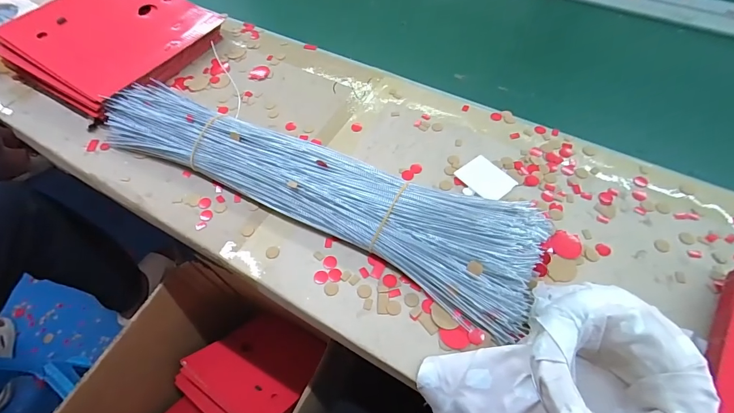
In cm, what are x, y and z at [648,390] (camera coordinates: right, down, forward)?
(20.4, 13.4, 28.0)

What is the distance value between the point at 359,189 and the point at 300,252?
91 millimetres

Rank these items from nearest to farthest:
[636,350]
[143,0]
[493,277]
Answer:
[636,350] → [493,277] → [143,0]

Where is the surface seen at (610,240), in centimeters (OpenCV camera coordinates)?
(24.8, 3.5, 39.3)

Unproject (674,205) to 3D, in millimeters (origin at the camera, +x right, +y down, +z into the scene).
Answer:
(326, -2, 409)

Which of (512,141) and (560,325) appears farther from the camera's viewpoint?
(512,141)

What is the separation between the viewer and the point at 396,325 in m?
0.357

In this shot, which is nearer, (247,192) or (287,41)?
(247,192)

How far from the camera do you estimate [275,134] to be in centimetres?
44.7

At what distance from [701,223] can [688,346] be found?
0.613ft

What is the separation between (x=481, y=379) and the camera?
312 mm

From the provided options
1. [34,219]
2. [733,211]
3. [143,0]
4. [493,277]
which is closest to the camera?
[493,277]

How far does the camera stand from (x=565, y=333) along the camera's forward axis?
288 millimetres

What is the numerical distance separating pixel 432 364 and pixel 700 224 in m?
0.319

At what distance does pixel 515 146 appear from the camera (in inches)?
18.34

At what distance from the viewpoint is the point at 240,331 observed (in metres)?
0.821

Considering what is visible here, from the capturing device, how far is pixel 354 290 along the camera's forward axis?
378 millimetres

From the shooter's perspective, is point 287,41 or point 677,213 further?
point 287,41

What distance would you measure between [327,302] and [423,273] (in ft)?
0.318

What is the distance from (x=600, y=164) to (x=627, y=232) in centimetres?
9.0

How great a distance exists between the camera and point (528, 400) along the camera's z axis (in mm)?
287

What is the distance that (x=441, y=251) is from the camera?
0.363 m

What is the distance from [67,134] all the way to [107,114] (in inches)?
2.81
